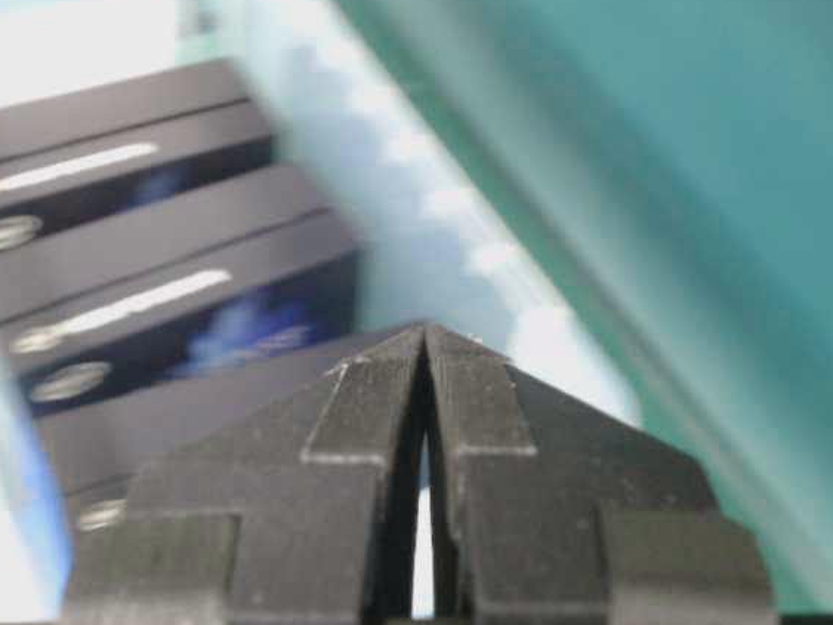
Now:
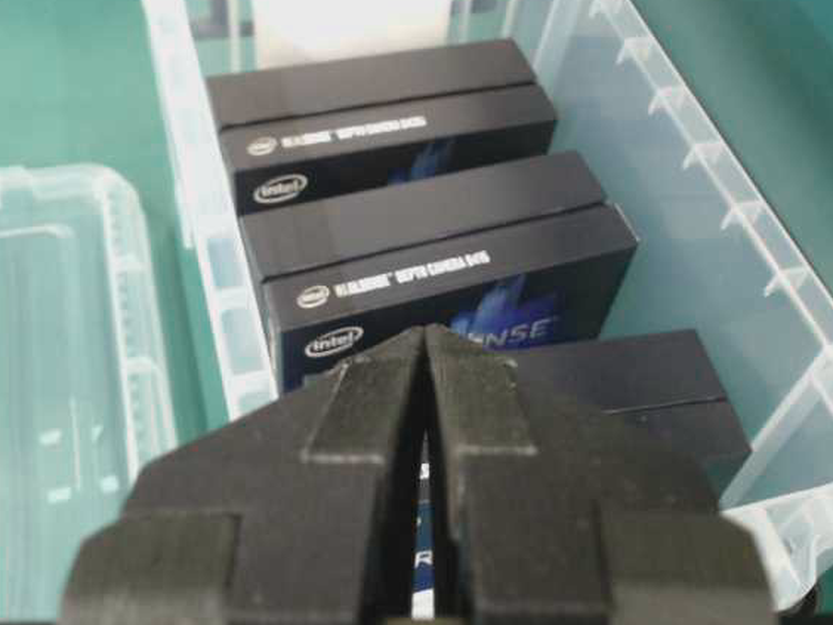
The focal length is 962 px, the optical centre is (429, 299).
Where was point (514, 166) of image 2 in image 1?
[240, 182]
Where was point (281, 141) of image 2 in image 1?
[1, 184]
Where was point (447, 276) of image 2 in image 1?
[188, 298]
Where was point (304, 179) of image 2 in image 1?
[29, 220]
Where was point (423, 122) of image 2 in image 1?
[152, 148]
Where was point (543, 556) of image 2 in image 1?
on the gripper
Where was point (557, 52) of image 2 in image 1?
[269, 67]
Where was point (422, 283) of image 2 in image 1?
[162, 309]
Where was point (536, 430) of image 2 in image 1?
on the gripper
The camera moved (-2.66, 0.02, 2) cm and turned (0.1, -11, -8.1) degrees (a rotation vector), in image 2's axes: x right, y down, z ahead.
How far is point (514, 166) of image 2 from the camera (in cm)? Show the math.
In image 1: (240, 182)
Lens distortion: small
Without the rotation = (240, 182) rotated by (-0.1, 11, 8.1) degrees = (444, 174)
Parallax in x = 444 - 514 = -70 px
Pixels from centre = 444 - 429 = 15 px
Depth = (focal length * move right - pixels from centre * move ahead) / parallax = (962 * (-2.66) - 15 * 2) / (-70) = (-2558.92 - 30) / (-70) = -2588.92 / (-70) = 37.0 cm
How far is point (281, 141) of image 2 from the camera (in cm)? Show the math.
In image 1: (1, 184)
Lens distortion: small
Without the rotation = (1, 184) rotated by (-0.1, 11, 8.1) degrees = (225, 150)
Parallax in x = 225 - 281 = -56 px
Pixels from centre = 225 - 429 = -204 px
Depth = (focal length * move right - pixels from centre * move ahead) / parallax = (962 * (-2.66) - (-204) * 2) / (-56) = (-2558.92 - (-408)) / (-56) = -2150.92 / (-56) = 38.4 cm
